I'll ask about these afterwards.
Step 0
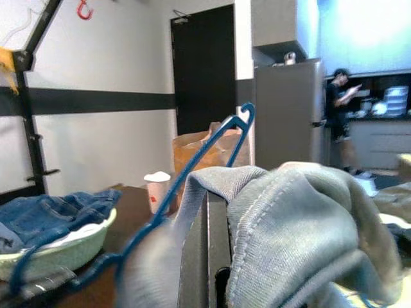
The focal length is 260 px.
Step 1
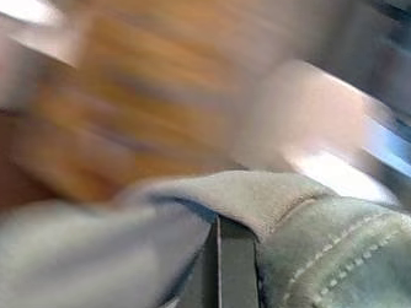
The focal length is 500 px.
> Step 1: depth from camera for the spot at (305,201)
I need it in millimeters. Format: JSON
{"value_mm": 103}
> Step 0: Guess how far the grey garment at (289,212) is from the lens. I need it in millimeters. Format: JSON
{"value_mm": 79}
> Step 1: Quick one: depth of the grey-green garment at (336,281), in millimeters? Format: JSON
{"value_mm": 78}
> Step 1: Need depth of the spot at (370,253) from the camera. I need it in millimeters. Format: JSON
{"value_mm": 84}
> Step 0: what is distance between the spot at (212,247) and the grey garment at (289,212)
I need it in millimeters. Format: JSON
{"value_mm": 25}
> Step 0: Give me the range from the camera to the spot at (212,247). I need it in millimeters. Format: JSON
{"value_mm": 73}
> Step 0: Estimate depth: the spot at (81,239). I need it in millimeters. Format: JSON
{"value_mm": 494}
